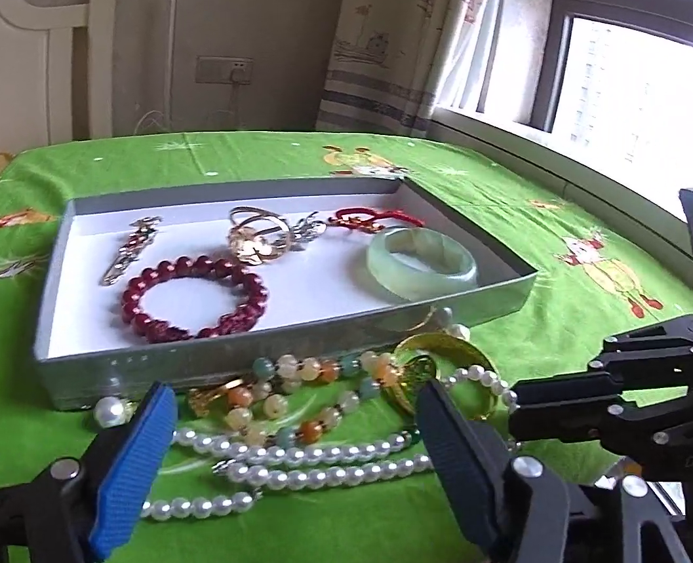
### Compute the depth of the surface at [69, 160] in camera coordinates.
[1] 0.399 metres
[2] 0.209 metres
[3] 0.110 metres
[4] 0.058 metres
1

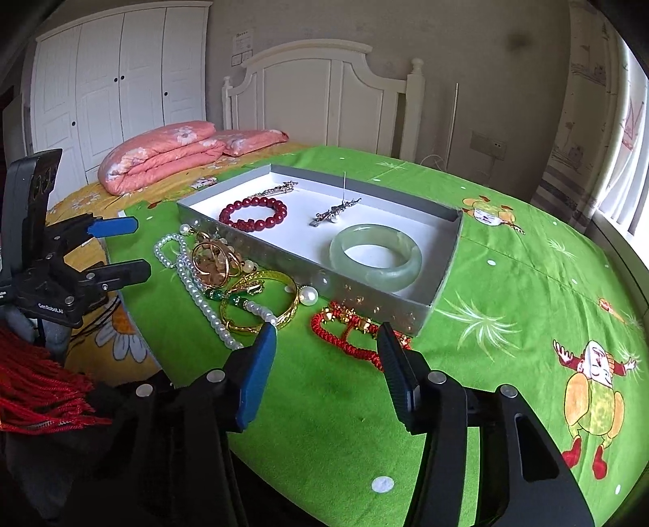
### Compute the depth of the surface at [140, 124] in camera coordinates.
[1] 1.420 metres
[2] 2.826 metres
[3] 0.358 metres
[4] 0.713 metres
1

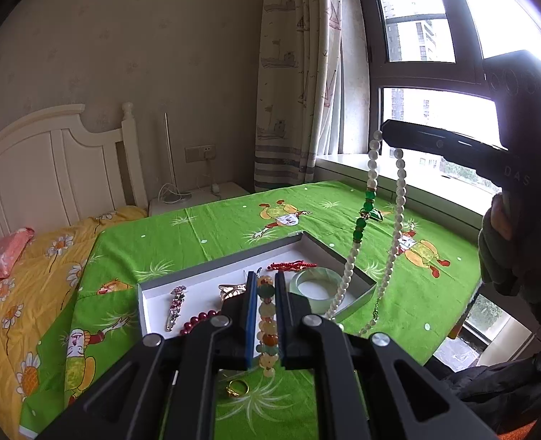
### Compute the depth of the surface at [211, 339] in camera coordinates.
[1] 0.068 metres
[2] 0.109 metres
1

